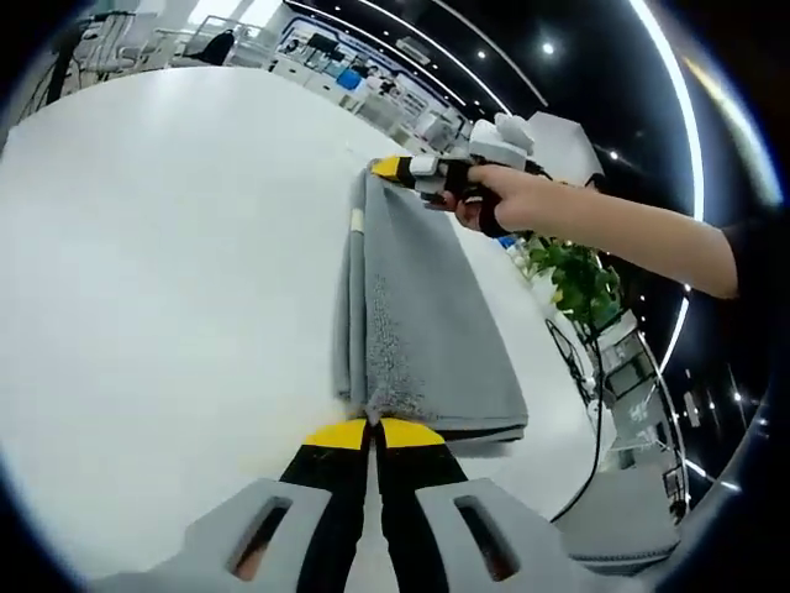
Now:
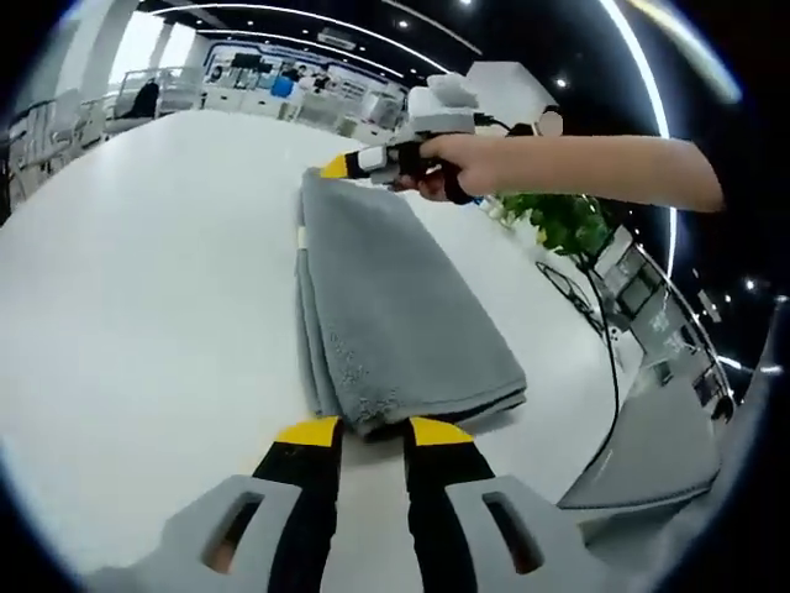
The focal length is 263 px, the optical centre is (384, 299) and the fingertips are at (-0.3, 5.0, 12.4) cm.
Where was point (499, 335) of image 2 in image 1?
[512, 371]
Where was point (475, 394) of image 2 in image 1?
[484, 418]
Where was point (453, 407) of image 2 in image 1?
[462, 424]
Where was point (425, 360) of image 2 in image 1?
[454, 369]
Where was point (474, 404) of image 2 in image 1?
[481, 427]
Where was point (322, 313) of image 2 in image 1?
[372, 295]
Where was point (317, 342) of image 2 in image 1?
[360, 322]
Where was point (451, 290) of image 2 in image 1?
[477, 317]
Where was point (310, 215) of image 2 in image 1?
[370, 202]
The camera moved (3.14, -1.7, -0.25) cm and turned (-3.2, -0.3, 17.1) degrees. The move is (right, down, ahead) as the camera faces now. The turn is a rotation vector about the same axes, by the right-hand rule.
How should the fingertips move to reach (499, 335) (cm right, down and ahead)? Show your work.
In image 1: (512, 371)
Lens distortion: too large to triangulate
Estimated depth ~ 22.6 cm
Right of the camera ~ 10.7 cm
Down from the camera ~ 3.4 cm
From the fingertips = (right, down, depth) - fingertips = (10.7, 3.4, 22.6) - (-0.3, 5.0, 12.4) = (11.0, -1.6, 10.2) cm
Is that point where the fingertips would close? no
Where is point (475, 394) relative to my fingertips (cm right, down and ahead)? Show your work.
In image 1: (484, 418)
Lens distortion: too large to triangulate
Estimated depth ~ 16.2 cm
Right of the camera ~ 6.2 cm
Down from the camera ~ 6.5 cm
From the fingertips = (right, down, depth) - fingertips = (6.2, 6.5, 16.2) - (-0.3, 5.0, 12.4) = (6.5, 1.5, 3.8) cm
Is that point where the fingertips would close? no
